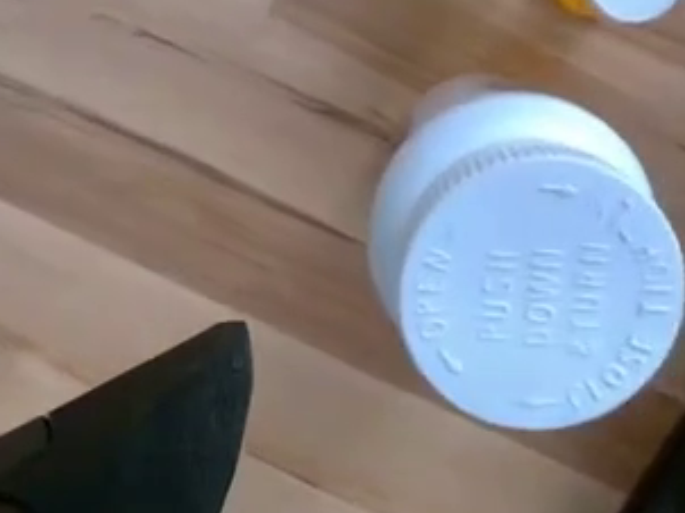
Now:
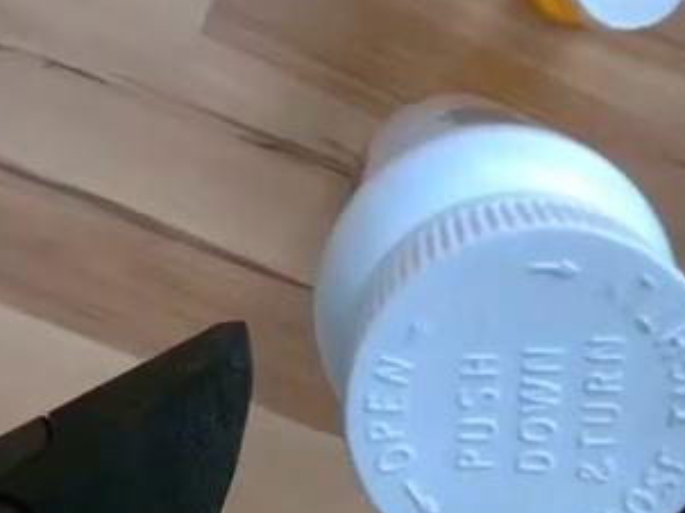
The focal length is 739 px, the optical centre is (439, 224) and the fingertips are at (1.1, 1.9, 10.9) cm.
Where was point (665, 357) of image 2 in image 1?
[638, 262]
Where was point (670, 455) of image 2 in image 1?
[638, 338]
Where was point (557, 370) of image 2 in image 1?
[557, 267]
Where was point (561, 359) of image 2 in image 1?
[561, 259]
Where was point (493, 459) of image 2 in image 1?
[506, 333]
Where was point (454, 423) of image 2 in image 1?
[479, 303]
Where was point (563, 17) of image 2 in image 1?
[579, 11]
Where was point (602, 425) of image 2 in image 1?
[588, 312]
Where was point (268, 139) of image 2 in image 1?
[323, 106]
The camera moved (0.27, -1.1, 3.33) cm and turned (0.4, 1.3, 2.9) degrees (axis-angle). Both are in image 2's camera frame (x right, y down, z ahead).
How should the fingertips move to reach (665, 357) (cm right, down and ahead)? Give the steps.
Same point in image 1: (638, 262)
Lens distortion: small
Corrected for the turn = (638, 262) rotated by (-0.4, -1.3, -2.9) degrees = (622, 257)
Shift in y = 257 - 357 = -100 px
Pixels from centre = 257 - 224 = 33 px
Depth = (focal length * move down - pixels from centre * move ahead) / shift = (739 * (-1.1) - 33 * 3.33) / (-100) = (-812.9 - 109.89) / (-100) = -922.79 / (-100) = 9.2 cm
Right of the camera = (x - centre x) * depth / focal length = (665 - 439) * 9.2 / 739 = 2.8 cm
Down from the camera = (y - centre y) * depth / focal length = (357 - 224) * 9.2 / 739 = 1.7 cm
Offset = (right, down, depth) - fingertips = (2.8, 1.7, 9.2) - (1.1, 1.9, 10.9) = (1.7, -0.2, -1.7) cm
If I closed now, would that point be between the fingertips? yes
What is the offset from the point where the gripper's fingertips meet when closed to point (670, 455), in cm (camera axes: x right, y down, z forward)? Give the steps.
Same point in image 1: (638, 338)
Lens distortion: small
Corrected for the turn = (638, 338) rotated by (-0.4, -1.3, -2.9) degrees = (626, 333)
Shift in y = 333 - 455 = -122 px
Pixels from centre = 333 - 224 = 109 px
Depth = (focal length * move down - pixels from centre * move ahead) / shift = (739 * (-1.1) - 109 * 3.33) / (-122) = (-812.9 - 362.97) / (-122) = -1175.87 / (-122) = 9.6 cm
Right of the camera = (x - centre x) * depth / focal length = (670 - 439) * 9.6 / 739 = 3.0 cm
Down from the camera = (y - centre y) * depth / focal length = (455 - 224) * 9.6 / 739 = 3.0 cm
Offset = (right, down, depth) - fingertips = (3.0, 3.0, 9.6) - (1.1, 1.9, 10.9) = (1.9, 1.1, -1.3) cm
If I closed now, would that point be between the fingertips? yes
